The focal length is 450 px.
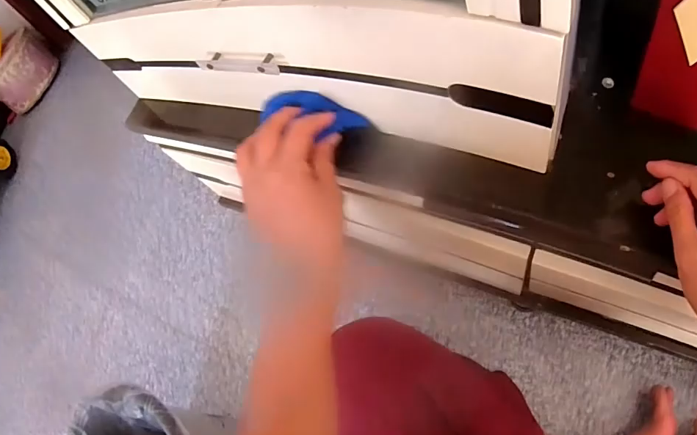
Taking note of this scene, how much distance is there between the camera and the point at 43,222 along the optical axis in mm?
1169

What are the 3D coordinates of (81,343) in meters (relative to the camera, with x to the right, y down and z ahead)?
(-0.650, 0.277, 0.922)

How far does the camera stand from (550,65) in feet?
0.809

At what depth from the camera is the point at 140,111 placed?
0.599 m

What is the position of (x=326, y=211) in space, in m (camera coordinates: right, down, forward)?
(-0.018, -0.005, 0.369)

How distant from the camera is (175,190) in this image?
39.65 inches

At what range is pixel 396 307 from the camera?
72.9 centimetres

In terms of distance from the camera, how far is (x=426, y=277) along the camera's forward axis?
724mm

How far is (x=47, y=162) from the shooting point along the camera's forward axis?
4.236 feet

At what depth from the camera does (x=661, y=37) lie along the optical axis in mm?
259

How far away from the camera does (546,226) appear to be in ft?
1.270

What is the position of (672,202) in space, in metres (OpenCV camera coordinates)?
(0.235, -0.019, 0.269)

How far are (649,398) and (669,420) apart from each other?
0.069m

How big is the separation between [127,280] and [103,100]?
2.330 feet
